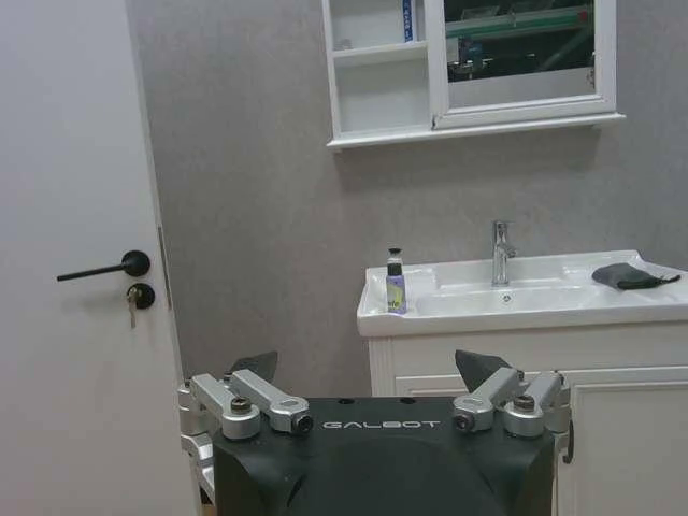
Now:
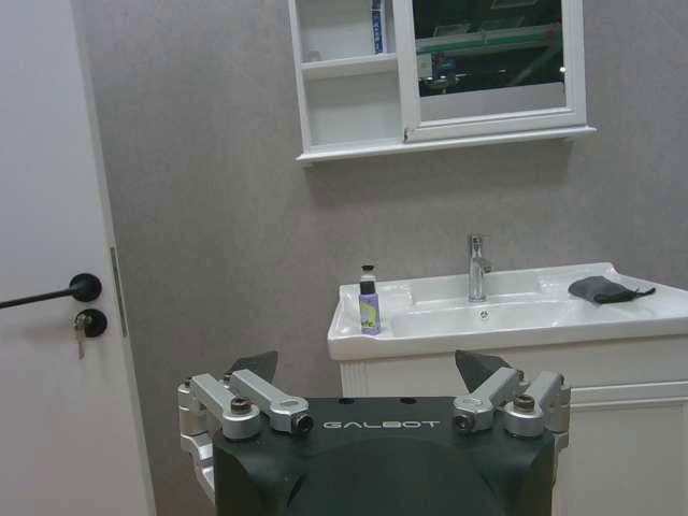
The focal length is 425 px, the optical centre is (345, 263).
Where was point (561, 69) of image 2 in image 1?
[592, 53]
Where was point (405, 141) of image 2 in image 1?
[433, 128]
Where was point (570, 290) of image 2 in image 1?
[593, 277]
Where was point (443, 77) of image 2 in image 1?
[469, 62]
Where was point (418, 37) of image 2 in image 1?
[446, 22]
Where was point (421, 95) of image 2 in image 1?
[449, 82]
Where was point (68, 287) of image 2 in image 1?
[120, 263]
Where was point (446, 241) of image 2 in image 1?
[471, 226]
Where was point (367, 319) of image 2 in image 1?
[393, 300]
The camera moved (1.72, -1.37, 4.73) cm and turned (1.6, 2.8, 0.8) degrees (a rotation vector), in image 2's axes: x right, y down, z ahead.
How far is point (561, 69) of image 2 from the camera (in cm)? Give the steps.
Same point in image 1: (592, 53)
Lens distortion: small
Without the rotation = (592, 53) rotated by (-1.6, -2.8, -0.8) degrees = (559, 70)
Shift in x = 559 - 561 = -2 px, too small to triangulate
Estimated depth ≈ 110.8 cm
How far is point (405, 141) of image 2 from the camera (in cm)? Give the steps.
Same point in image 1: (433, 128)
Lens distortion: small
Without the rotation = (433, 128) rotated by (-1.6, -2.8, -0.8) degrees = (409, 141)
Shift in x = 409 - 405 = 4 px, too small to triangulate
Estimated depth ≈ 112.7 cm
